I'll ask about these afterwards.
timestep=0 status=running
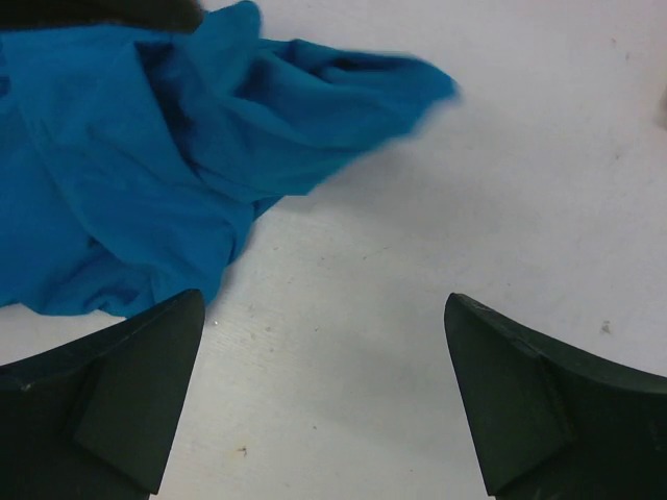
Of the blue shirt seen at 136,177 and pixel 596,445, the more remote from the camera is the blue shirt seen at 136,177.
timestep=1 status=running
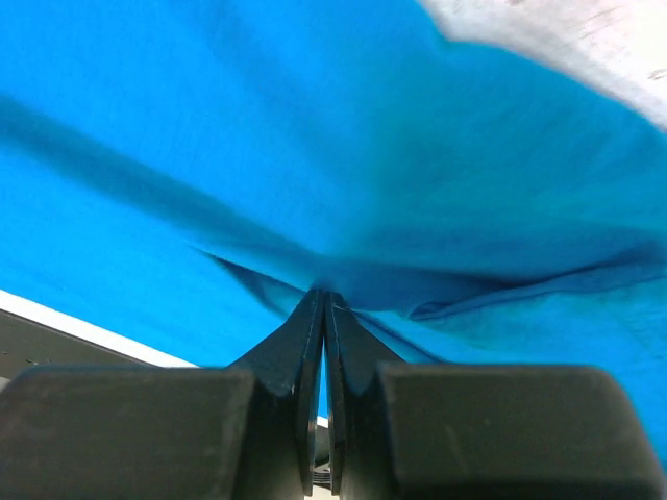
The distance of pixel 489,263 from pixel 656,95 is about 6.1 cm.
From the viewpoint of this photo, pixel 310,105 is 10.6 cm away.
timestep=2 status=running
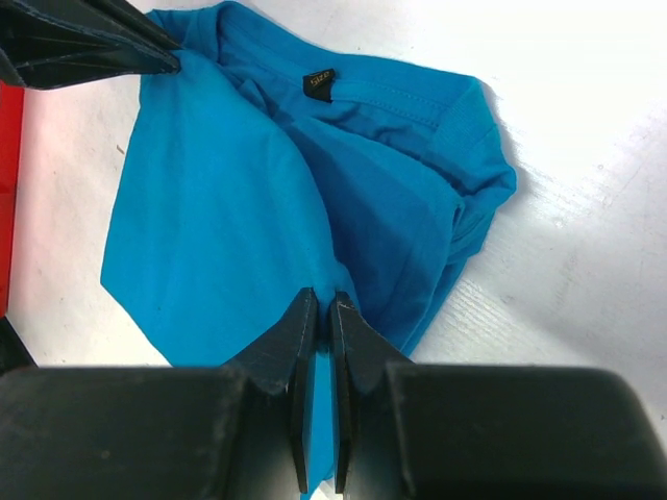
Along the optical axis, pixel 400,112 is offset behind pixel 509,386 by 14.5 cm.
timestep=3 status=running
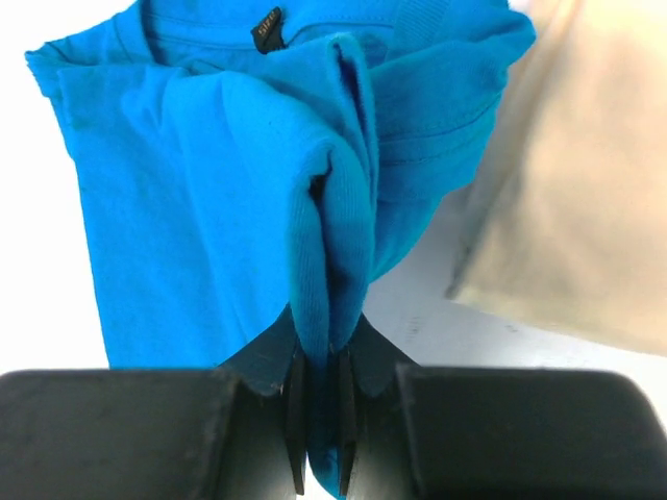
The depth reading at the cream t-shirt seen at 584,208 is 19.9 cm.
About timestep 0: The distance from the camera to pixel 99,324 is 32.4 cm.
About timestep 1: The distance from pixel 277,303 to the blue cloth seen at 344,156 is 8.2 cm.
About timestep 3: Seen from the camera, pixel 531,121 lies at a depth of 19.4 cm.
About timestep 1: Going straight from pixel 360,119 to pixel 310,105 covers 1.3 cm.
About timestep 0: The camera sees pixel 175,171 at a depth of 28.6 cm.
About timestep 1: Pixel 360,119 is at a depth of 10.5 cm.
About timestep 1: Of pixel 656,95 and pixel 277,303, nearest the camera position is pixel 656,95.
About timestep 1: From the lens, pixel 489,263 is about 13.3 cm away.
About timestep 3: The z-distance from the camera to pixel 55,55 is 20.4 cm.
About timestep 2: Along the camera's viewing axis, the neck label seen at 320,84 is 19.5 cm out.
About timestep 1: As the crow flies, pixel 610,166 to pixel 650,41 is 2.7 cm.
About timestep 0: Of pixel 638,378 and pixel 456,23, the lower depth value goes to pixel 638,378.
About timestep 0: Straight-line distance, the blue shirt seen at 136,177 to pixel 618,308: 39.0 cm.
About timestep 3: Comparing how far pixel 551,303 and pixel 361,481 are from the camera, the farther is pixel 551,303.
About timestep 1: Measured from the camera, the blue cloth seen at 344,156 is 11.4 cm away.
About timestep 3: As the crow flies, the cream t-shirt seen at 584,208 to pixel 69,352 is 33.2 cm.
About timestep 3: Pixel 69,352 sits 27.9 cm from the camera.
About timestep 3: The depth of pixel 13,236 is 25.5 cm.
